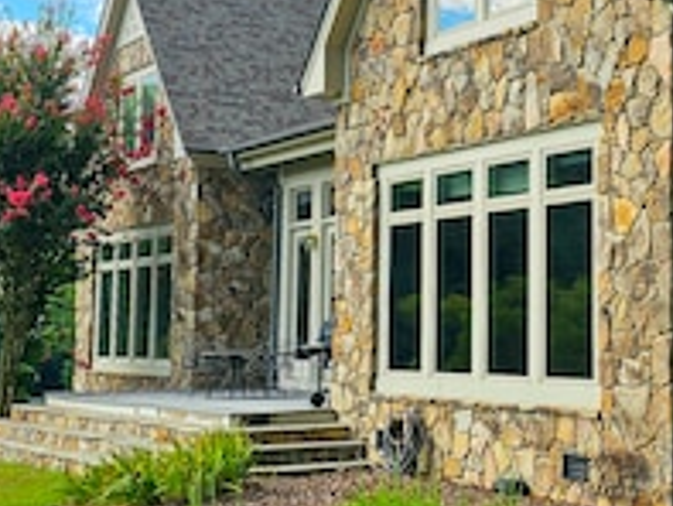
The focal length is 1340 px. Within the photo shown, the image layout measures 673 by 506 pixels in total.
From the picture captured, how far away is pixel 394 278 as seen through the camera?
494 inches

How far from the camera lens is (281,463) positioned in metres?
12.2

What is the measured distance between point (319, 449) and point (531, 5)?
4.53 metres

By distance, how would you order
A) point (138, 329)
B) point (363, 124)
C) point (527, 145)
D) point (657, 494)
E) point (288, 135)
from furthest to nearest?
point (138, 329) > point (288, 135) > point (363, 124) > point (527, 145) > point (657, 494)

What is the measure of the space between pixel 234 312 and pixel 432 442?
6778mm

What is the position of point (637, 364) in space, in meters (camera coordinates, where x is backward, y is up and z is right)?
(-9.27, -0.78, 2.11)

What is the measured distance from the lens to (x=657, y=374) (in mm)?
9056

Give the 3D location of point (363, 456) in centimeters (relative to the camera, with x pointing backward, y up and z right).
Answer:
(-1259, -189, 27)

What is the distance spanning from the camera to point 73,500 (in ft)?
36.0

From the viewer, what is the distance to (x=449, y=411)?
37.9 ft

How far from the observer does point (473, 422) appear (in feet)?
36.7

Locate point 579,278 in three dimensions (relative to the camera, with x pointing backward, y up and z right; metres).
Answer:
(-9.98, -0.19, 1.83)

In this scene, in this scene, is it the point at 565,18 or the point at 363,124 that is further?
the point at 363,124

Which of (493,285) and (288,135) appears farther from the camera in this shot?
(288,135)

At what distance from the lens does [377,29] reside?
12992 mm

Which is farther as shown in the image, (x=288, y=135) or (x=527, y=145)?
(x=288, y=135)

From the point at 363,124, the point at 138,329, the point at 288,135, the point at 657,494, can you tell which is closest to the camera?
the point at 657,494

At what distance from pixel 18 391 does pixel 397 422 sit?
9.74 meters

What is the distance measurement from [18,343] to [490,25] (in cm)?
1014

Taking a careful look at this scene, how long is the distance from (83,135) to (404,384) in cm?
838

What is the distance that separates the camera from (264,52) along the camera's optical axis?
20.6 meters

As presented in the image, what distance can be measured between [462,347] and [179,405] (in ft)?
13.4

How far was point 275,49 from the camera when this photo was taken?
68.2ft
